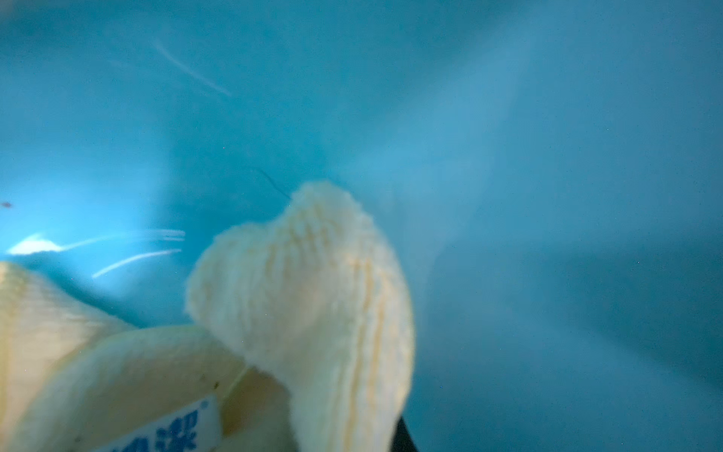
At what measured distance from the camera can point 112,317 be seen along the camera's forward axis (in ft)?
0.317

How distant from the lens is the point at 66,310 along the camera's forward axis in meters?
0.089

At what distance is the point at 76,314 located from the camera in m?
0.091

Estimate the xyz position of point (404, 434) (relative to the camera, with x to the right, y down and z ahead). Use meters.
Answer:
(0.014, 0.055, 0.070)

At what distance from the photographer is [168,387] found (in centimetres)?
8.8

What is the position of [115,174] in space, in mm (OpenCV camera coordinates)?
(-76, -14, 80)

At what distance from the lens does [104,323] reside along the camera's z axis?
3.72 inches

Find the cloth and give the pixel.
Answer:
[313,297]

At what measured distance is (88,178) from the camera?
77mm

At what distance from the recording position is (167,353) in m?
0.091

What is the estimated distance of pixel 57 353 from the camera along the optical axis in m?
0.087
